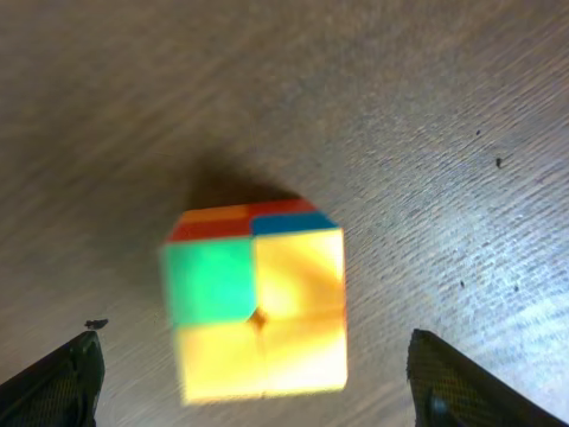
* **farther one between pixel 387,349 and pixel 401,68:** Pixel 387,349.
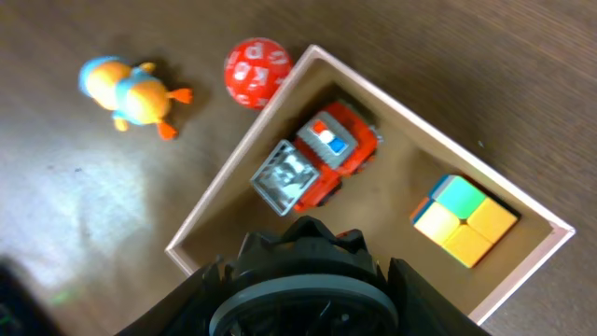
* **farther one between pixel 293,254 and pixel 54,182:** Pixel 54,182.
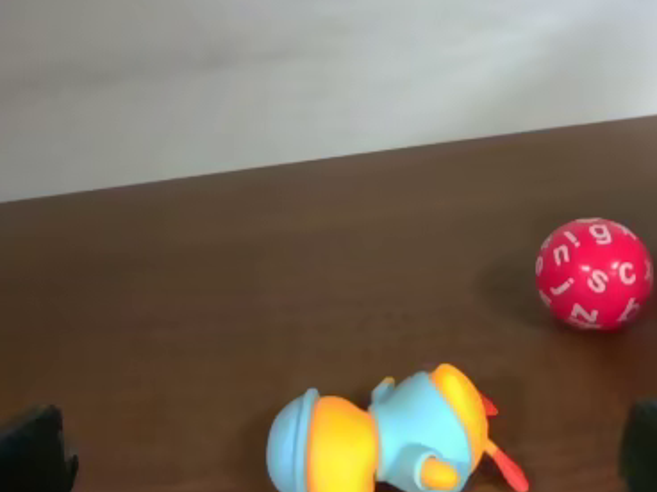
* **farther one between pixel 15,223 and pixel 559,384:** Pixel 15,223.
